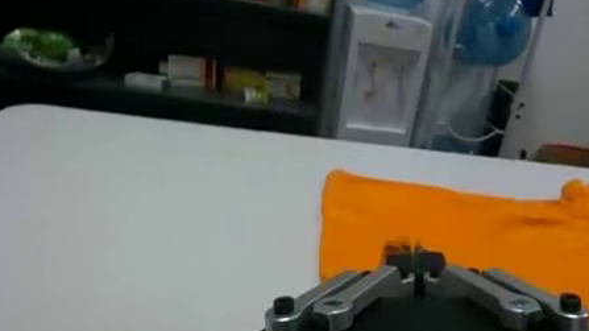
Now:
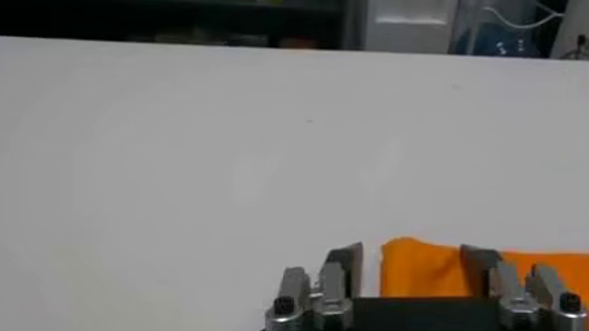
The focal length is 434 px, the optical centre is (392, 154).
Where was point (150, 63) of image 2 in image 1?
[177, 134]
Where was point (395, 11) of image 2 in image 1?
[363, 119]
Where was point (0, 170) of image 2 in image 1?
[91, 182]
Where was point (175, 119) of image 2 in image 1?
[193, 165]
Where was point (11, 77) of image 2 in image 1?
[90, 134]
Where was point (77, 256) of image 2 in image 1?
[138, 224]
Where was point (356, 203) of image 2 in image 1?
[299, 216]
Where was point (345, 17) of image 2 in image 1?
[321, 122]
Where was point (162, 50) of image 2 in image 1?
[185, 127]
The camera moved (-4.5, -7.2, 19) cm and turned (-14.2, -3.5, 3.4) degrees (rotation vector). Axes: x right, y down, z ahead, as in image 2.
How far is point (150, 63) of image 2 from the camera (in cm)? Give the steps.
Match in image 1: (177, 134)
Lens distortion: small
Corrected for the turn = (177, 134) rotated by (14.2, 3.5, -3.4) degrees = (198, 37)
Parallax in x = 198 - 150 = 48 px
Pixels from centre = 198 - 392 = -194 px
Depth = (focal length · move right - pixels from centre · move ahead) / parallax = (434 · (-4.5) - (-194) · 19) / 48 = (-1953 - (-3686)) / 48 = 1733 / 48 = 36.1 cm
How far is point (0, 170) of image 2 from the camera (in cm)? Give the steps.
Match in image 1: (91, 182)
Lens distortion: small
Corrected for the turn = (91, 182) rotated by (14.2, 3.5, -3.4) degrees = (125, 91)
Parallax in x = 125 - 0 = 125 px
Pixels from centre = 125 - 392 = -267 px
Depth = (focal length · move right - pixels from centre · move ahead) / parallax = (434 · (-4.5) - (-267) · 19) / 125 = (-1953 - (-5073)) / 125 = 3120 / 125 = 25.0 cm
